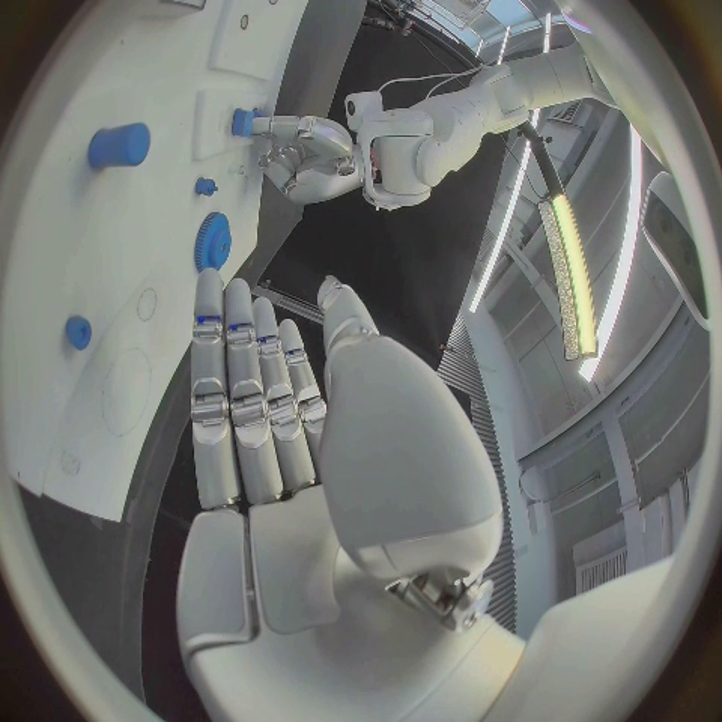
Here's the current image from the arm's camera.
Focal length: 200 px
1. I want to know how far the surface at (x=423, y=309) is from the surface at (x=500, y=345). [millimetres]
1744
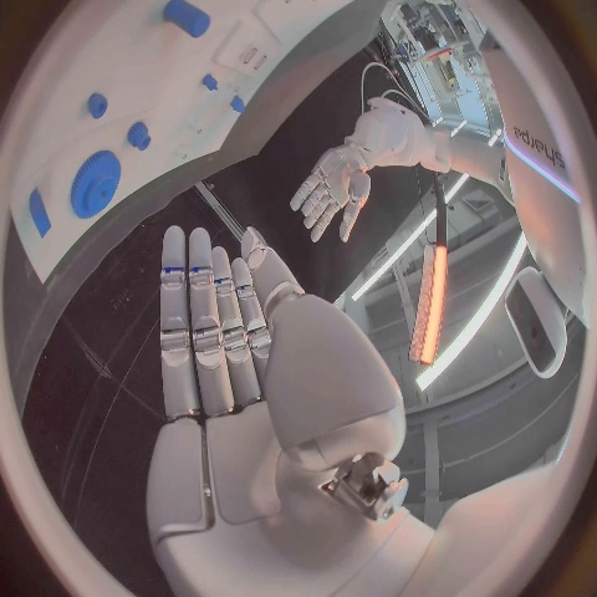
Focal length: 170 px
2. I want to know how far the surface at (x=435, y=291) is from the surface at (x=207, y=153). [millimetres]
803
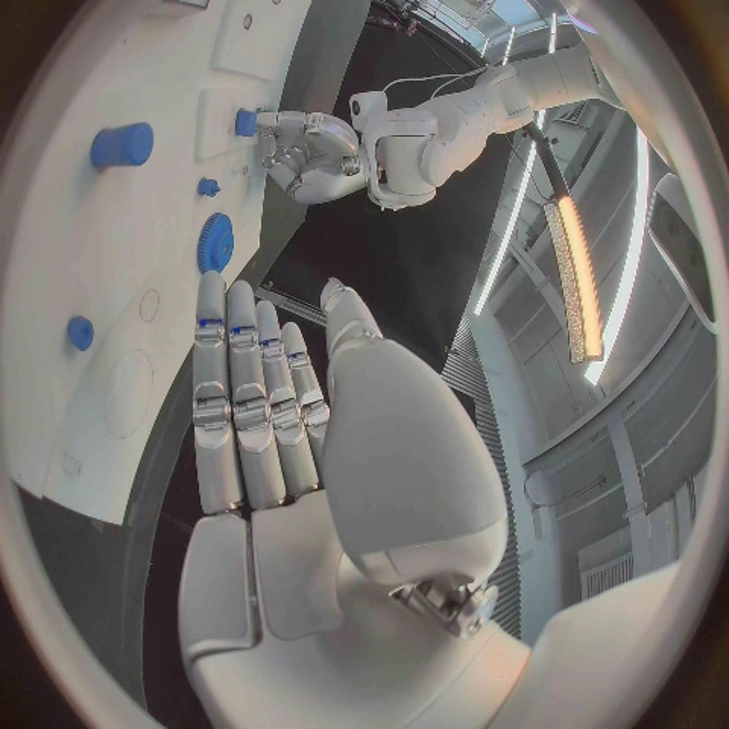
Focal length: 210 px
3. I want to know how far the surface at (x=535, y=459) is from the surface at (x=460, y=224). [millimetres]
1698
